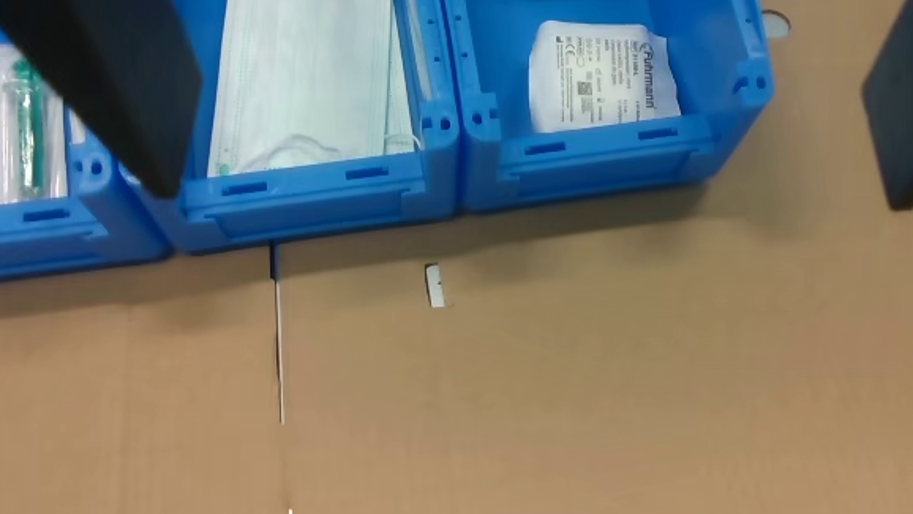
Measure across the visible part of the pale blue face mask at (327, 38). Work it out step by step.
True size: about 9.9 cm
Opposite edges: (223, 38), (398, 38)
Apparent size = 398 - 223 = 175 px
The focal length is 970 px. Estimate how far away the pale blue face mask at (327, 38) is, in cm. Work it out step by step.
Depth = focal length * true size / apparent size = 970 * 9.9 / 175 = 54.9 cm
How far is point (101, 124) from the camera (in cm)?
10.4
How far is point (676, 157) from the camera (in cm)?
51.3
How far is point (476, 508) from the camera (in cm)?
45.2
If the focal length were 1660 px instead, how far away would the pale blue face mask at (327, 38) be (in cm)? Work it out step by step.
Depth = focal length * true size / apparent size = 1660 * 9.9 / 175 = 93.9 cm
